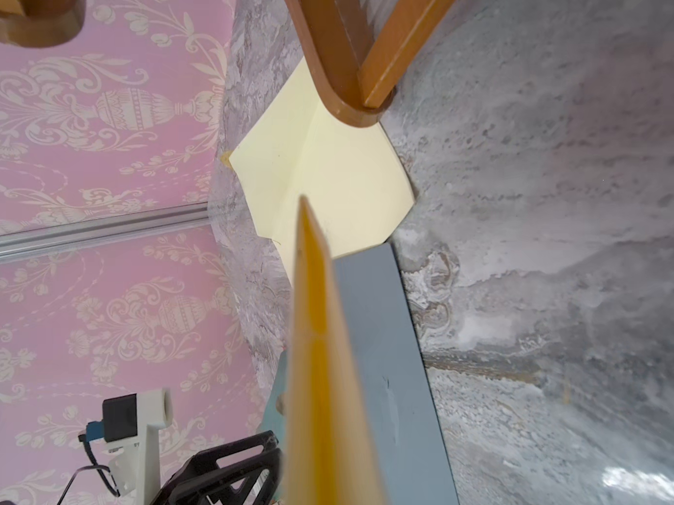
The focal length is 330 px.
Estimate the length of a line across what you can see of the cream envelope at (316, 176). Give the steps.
True span ≈ 11.7 cm
Edges: (267, 108), (367, 247)
Span in the image = √((367 − 267)² + (247 − 108)²) = 171 px
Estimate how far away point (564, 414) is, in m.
0.14
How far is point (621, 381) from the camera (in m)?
0.12
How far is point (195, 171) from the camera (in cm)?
65.1
